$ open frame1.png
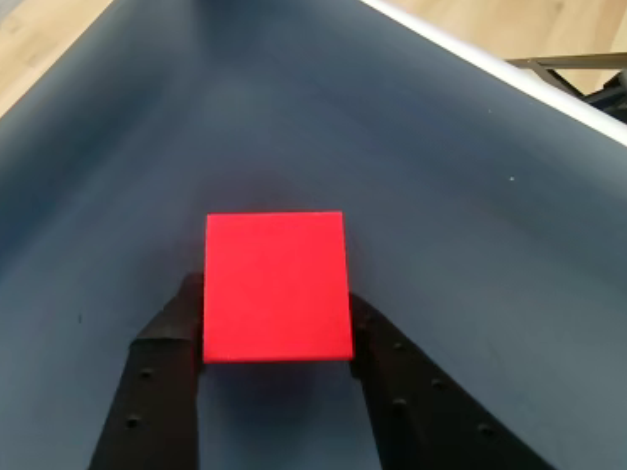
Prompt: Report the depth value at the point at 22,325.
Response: The depth is 10.3 centimetres.

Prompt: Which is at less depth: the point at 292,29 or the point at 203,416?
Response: The closer one is the point at 203,416.

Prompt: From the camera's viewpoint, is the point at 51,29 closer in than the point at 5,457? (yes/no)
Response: No

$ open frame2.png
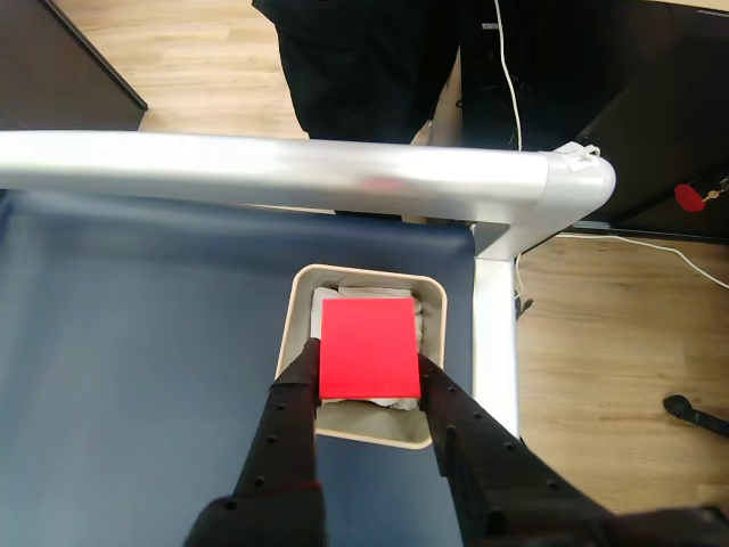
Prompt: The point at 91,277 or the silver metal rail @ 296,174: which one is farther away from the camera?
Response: Farther: the point at 91,277

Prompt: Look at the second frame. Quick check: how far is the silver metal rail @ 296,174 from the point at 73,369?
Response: It comes to 23.8 centimetres.

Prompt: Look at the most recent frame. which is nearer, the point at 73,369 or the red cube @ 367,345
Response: The nearer one is the red cube @ 367,345.

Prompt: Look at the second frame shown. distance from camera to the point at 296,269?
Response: The point at 296,269 sits about 22.3 centimetres away.

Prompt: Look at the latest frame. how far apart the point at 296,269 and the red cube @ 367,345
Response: Best guess: 12.7 centimetres.

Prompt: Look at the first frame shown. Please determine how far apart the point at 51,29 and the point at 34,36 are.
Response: Roughly 4.5 centimetres.

